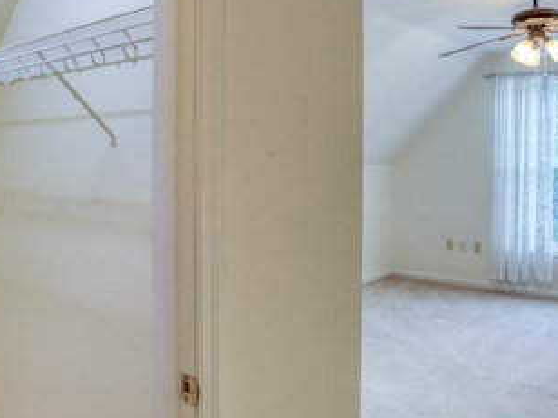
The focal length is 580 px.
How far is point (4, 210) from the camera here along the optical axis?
254 centimetres

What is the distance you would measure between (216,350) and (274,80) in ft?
1.71

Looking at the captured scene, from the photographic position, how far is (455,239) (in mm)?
6190

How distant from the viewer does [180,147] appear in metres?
1.00

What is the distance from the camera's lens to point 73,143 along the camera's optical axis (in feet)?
7.05

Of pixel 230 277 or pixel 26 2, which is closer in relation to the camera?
pixel 230 277

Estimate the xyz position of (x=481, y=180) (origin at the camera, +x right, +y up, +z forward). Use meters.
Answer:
(2.00, 0.31, 5.98)

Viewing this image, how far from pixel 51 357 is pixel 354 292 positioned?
4.65ft

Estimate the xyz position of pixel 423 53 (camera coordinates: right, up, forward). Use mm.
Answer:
(1209, 1328, 4946)

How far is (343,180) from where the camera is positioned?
1.38 m

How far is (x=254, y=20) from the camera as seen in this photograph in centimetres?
108

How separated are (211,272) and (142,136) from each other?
947 millimetres

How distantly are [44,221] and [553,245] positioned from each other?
193 inches

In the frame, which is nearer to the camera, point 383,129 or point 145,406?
point 145,406

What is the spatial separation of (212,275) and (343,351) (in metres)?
0.53

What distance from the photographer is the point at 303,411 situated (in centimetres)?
130

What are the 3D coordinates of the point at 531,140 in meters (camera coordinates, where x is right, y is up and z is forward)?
(2.33, 0.66, 5.58)

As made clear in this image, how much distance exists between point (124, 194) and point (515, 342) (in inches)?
134

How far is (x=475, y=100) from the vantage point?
19.5 ft

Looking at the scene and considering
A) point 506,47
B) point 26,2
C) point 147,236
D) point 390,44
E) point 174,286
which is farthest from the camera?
point 506,47

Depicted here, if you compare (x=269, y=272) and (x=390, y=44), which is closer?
(x=269, y=272)

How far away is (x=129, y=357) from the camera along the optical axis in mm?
1956

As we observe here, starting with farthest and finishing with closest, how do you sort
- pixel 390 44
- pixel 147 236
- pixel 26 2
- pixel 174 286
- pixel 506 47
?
pixel 506 47, pixel 390 44, pixel 26 2, pixel 147 236, pixel 174 286
